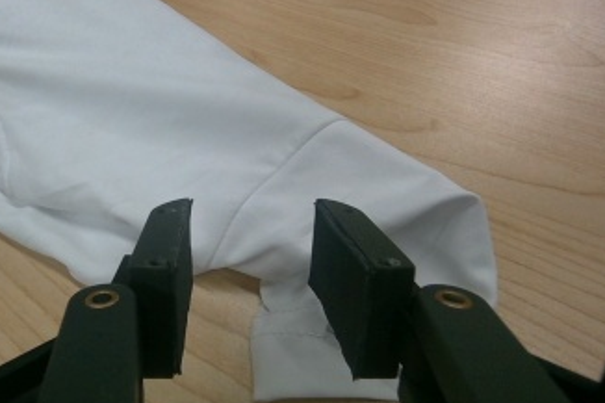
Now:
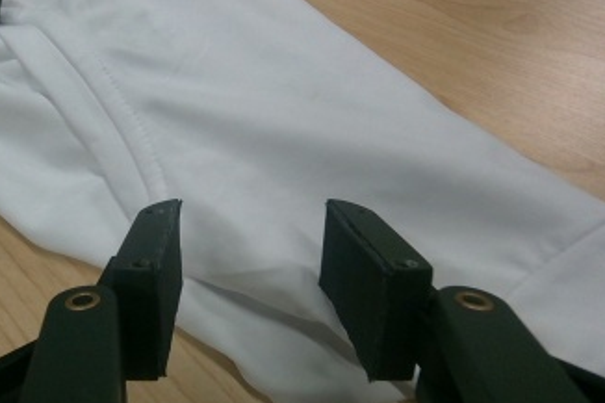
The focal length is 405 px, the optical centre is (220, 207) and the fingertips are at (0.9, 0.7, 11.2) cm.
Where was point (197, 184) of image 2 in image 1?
[32, 132]
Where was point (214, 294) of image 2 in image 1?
[47, 215]
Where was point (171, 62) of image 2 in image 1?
[5, 33]
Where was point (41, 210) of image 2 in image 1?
out of view
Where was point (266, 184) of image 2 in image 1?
[95, 134]
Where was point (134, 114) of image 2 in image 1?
out of view
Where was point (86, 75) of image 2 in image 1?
out of view
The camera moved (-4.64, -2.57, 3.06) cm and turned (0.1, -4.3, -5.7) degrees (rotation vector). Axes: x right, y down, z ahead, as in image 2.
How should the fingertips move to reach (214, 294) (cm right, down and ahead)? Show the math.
Match in image 1: (47, 215)
Lens distortion: small
With the camera's turn undone = (47, 215) rotated by (-0.1, 4.3, 5.7) degrees = (82, 200)
Shift in x = 82 - 214 = -132 px
Pixels from centre = 82 - 220 = -138 px
Depth = (focal length × move right - pixels from centre × move ahead) / shift = (405 × (-4.64) - (-138) × 3.06) / (-132) = (-1879.2 - (-422.28)) / (-132) = -1456.92 / (-132) = 11.0 cm
Right of the camera = (x - centre x) × depth / focal length = (214 - 220) × 11.0 / 405 = -0.2 cm
Down from the camera = (y - centre y) × depth / focal length = (294 - 207) × 11.0 / 405 = 2.4 cm
From the fingertips = (right, down, depth) - fingertips = (-0.2, 2.4, 11.0) - (0.9, 0.7, 11.2) = (-1.1, 1.7, -0.2) cm
Between the fingers? maybe
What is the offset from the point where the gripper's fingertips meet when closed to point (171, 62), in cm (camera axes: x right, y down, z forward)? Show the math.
Match in image 1: (5, 33)
Lens distortion: small
With the camera's turn undone = (5, 33) rotated by (-0.1, 4.3, 5.7) degrees = (60, 21)
Shift in x = 60 - 171 = -111 px
Pixels from centre = 60 - 220 = -160 px
Depth = (focal length × move right - pixels from centre × move ahead) / shift = (405 × (-4.64) - (-160) × 3.06) / (-111) = (-1879.2 - (-489.6)) / (-111) = -1389.6 / (-111) = 12.5 cm
Right of the camera = (x - centre x) × depth / focal length = (171 - 220) × 12.5 / 405 = -1.5 cm
Down from the camera = (y - centre y) × depth / focal length = (62 - 207) × 12.5 / 405 = -4.5 cm
From the fingertips = (right, down, depth) - fingertips = (-1.5, -4.5, 12.5) - (0.9, 0.7, 11.2) = (-2.4, -5.2, 1.3) cm
Between the fingers? no
